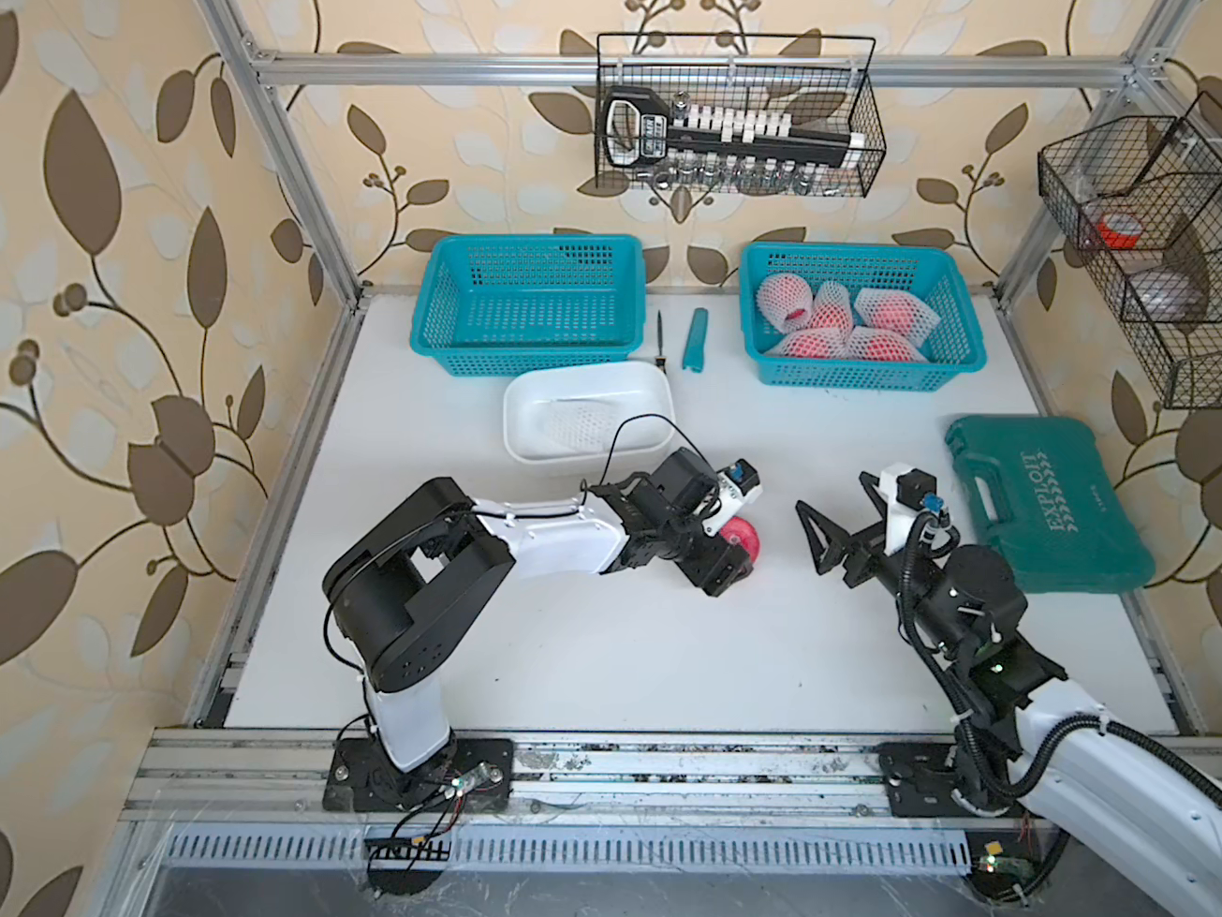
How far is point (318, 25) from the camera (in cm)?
91.2
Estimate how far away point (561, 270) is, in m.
1.203
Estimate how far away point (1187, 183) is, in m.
0.808
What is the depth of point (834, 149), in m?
0.839
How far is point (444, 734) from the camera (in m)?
0.642
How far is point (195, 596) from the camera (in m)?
0.838
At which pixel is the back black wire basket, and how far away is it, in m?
(689, 113), 0.826 m
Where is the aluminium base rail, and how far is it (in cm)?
(207, 799), 73.9 cm
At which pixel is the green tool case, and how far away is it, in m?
(1050, 505), 0.904 m
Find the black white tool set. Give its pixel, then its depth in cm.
(641, 125), 84.7 cm
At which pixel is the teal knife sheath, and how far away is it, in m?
(695, 346), 1.156 m
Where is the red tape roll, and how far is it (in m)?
(1120, 231), 0.820 m
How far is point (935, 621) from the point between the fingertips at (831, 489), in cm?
17.8
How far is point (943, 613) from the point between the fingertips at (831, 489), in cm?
18.9
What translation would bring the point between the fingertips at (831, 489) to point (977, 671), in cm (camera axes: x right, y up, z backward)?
8.9, -13.7, 16.4
